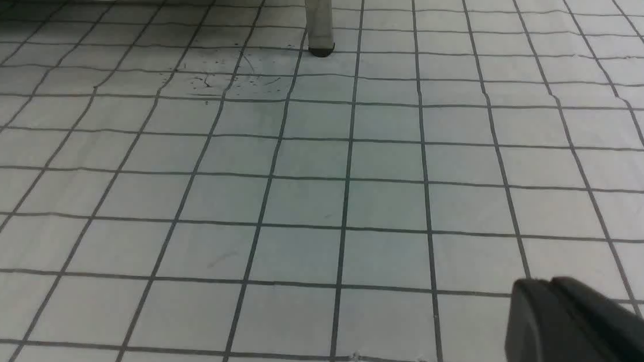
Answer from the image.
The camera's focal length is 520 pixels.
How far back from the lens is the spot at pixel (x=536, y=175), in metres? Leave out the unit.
0.321
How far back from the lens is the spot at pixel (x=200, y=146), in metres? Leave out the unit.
0.353
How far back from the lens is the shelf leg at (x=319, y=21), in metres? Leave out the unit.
0.416
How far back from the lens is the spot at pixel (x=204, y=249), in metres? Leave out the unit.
0.290
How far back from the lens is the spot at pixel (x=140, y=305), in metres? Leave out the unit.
0.265
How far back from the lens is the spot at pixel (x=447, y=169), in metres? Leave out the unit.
0.329
